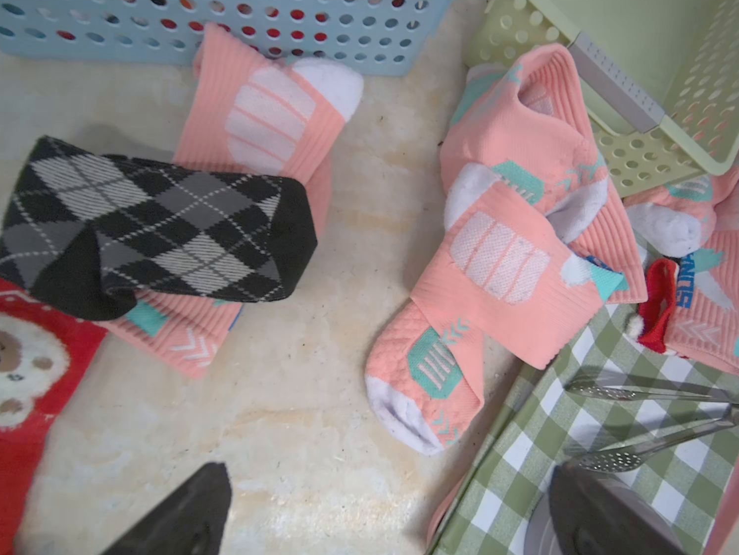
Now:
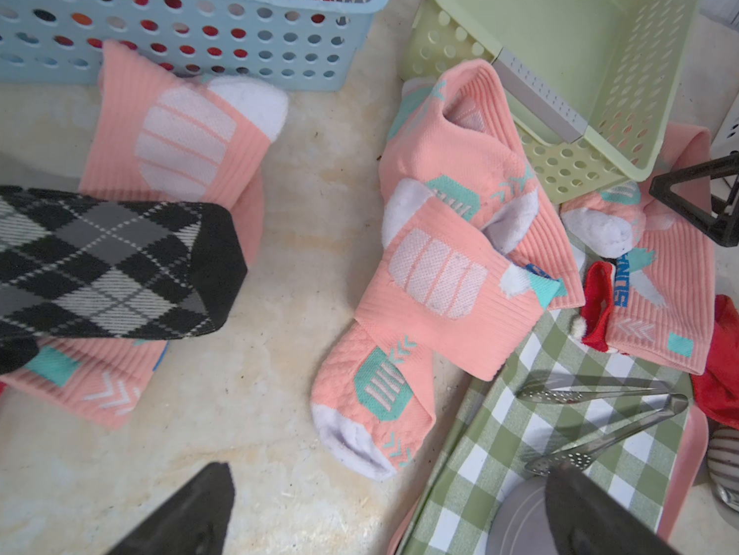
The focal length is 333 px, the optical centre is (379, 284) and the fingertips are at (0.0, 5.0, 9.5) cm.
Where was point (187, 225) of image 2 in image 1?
[268, 197]
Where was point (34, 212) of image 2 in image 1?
[139, 179]
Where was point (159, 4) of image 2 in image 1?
out of view
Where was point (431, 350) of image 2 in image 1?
[483, 334]
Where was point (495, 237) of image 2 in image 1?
[557, 226]
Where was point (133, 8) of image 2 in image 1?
out of view
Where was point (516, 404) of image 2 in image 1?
[564, 397]
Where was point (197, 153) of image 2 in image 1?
[279, 131]
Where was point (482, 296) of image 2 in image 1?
[542, 283]
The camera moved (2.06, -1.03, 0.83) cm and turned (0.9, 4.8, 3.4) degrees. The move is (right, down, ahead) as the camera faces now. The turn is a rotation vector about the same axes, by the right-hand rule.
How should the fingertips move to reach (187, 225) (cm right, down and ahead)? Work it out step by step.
Same point in image 1: (268, 197)
Lens distortion: small
With the camera's turn undone = (268, 197) rotated by (-0.9, -4.8, -3.4) degrees = (232, 208)
Disparity in x = 232 - 187 = 45 px
Pixels from centre = 232 - 379 = -147 px
Depth = (focal length * move right - pixels from centre * move ahead) / disparity = (333 * 2.06 - (-147) * 0.83) / 45 = (685.98 - (-122.01)) / 45 = 807.99 / 45 = 18.0 cm
Right of the camera ≈ -10.4 cm
Down from the camera ≈ -3.0 cm
Offset = (right, down, depth) - fingertips = (-10.4, -3.0, 18.0) - (0.0, 5.0, 9.5) = (-10.4, -8.0, 8.5) cm
Between the fingers? no
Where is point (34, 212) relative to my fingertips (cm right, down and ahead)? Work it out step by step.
Same point in image 1: (139, 179)
Lens distortion: small
With the camera's turn undone = (139, 179) rotated by (-0.9, -4.8, -3.4) degrees = (89, 194)
Disparity in x = 89 - 34 = 55 px
Pixels from centre = 89 - 379 = -290 px
Depth = (focal length * move right - pixels from centre * move ahead) / disparity = (333 * 2.06 - (-290) * 0.83) / 55 = (685.98 - (-240.7)) / 55 = 926.68 / 55 = 16.8 cm
Right of the camera ≈ -17.5 cm
Down from the camera ≈ -3.4 cm
Offset = (right, down, depth) - fingertips = (-17.5, -3.4, 16.8) - (0.0, 5.0, 9.5) = (-17.5, -8.4, 7.3) cm
Between the fingers? no
